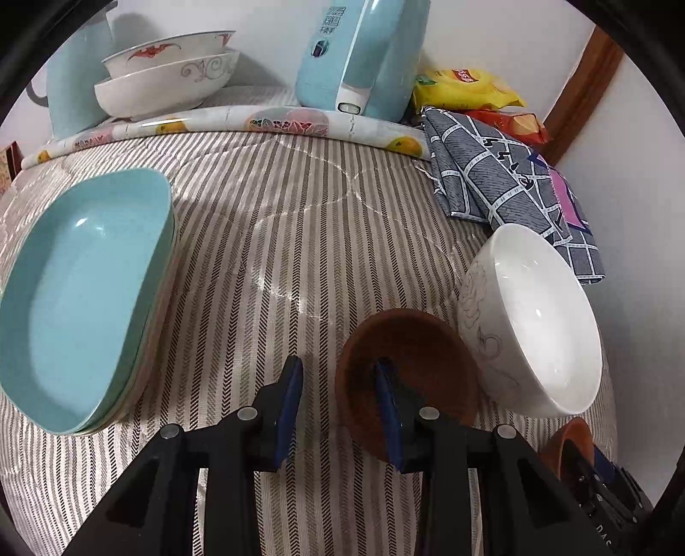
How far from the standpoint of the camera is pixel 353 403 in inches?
4.40

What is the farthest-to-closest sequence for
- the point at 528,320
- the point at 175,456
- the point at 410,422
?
the point at 528,320
the point at 410,422
the point at 175,456

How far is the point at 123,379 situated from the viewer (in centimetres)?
6.7

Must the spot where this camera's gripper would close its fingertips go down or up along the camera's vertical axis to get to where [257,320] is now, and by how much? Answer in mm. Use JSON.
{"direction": "up", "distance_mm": 23}

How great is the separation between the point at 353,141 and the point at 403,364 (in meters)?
0.22

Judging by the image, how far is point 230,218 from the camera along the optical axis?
0.16 meters

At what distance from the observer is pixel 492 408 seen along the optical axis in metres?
0.14

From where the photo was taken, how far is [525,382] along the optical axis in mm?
90

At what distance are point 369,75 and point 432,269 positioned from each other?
7.57 inches

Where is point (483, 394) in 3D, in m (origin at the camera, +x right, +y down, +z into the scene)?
(0.092, 0.062, 0.142)

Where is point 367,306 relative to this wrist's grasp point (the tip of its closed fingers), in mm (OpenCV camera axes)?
(17, -29, 23)

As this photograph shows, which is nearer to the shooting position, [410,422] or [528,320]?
[410,422]

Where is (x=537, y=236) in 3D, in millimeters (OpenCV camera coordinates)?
(140, -43, 143)

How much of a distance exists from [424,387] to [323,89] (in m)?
0.30

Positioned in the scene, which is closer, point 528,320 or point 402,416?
point 402,416

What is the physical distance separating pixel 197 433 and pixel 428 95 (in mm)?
402

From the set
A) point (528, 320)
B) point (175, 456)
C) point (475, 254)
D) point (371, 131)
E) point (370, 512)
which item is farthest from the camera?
point (371, 131)

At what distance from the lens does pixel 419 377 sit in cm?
12.8

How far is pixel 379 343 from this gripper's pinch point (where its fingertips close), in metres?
0.02

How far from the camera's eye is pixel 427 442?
0.222 ft

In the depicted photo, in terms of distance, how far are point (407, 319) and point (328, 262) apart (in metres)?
0.06

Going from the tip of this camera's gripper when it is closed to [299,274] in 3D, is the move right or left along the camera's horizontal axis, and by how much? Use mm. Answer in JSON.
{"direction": "left", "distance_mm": 23}

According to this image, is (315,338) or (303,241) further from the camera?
(303,241)

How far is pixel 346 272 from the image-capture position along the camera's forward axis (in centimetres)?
16.2

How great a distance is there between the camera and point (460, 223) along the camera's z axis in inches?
8.59

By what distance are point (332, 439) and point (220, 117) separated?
0.28 m

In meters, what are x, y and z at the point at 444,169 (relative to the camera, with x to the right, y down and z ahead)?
(0.098, -0.119, 0.210)
